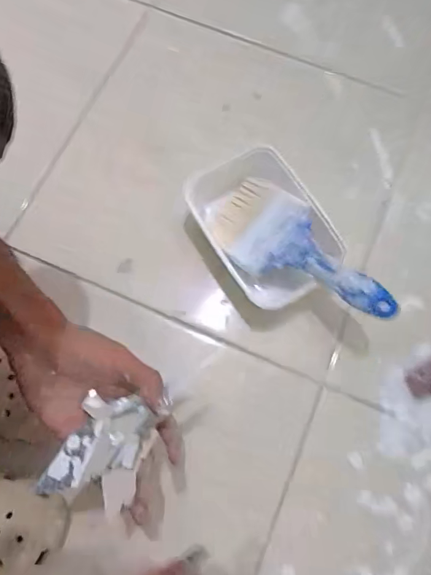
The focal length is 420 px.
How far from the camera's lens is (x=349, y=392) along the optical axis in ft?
1.510

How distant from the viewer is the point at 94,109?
56.6cm

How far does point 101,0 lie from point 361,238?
50.8cm

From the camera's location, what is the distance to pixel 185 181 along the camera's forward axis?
0.523 meters

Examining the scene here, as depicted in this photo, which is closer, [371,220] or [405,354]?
[405,354]

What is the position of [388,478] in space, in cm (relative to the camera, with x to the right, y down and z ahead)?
(17.7, 19.5, 43.2)

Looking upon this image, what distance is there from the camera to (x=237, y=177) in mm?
499

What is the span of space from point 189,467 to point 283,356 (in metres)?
0.153

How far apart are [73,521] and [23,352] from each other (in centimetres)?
19.8

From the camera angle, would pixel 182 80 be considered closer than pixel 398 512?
No

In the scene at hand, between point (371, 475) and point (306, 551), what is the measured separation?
0.099 m

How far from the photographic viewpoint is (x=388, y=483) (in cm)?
43.0

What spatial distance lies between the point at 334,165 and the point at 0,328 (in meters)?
0.431

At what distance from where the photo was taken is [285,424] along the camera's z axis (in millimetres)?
452

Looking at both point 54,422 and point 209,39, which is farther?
point 209,39

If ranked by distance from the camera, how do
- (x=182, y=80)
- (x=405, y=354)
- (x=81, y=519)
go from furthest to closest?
(x=182, y=80)
(x=405, y=354)
(x=81, y=519)

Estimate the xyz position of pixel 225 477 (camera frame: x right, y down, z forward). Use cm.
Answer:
(1.0, 19.6, 43.7)

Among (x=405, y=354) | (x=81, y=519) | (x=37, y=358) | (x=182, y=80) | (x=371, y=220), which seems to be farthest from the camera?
(x=182, y=80)

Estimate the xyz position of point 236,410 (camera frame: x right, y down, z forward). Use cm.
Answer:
(2.2, 13.3, 45.5)

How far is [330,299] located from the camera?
0.474 meters

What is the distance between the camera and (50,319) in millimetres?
332

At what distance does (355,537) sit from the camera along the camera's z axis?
16.34 inches

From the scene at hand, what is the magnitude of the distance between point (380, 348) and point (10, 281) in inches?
14.81
